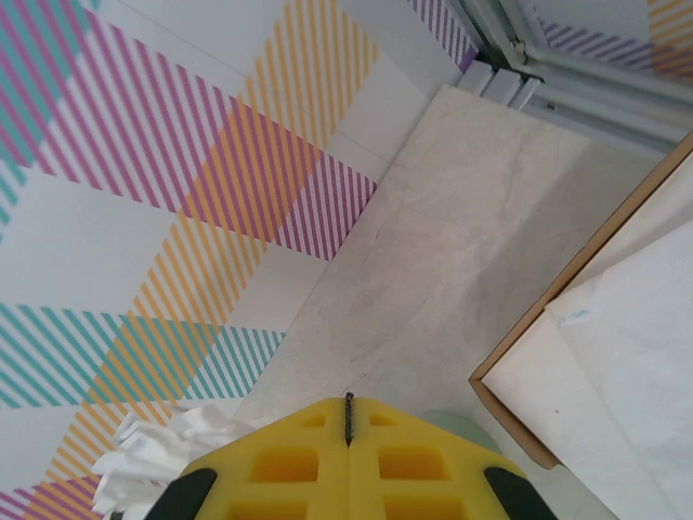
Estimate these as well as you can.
Compute the depth of point (x=322, y=111) in camera coordinates. Give it in mm. Answer in a sentence.
That's 322 mm.

Compute the depth of point (x=521, y=229) in camera coordinates. Give it in mm. Answer in a sentence.
That's 312 mm.

Compute the depth of point (x=99, y=74) in camera coordinates. Give it in mm. Answer in a sentence.
That's 225 mm.

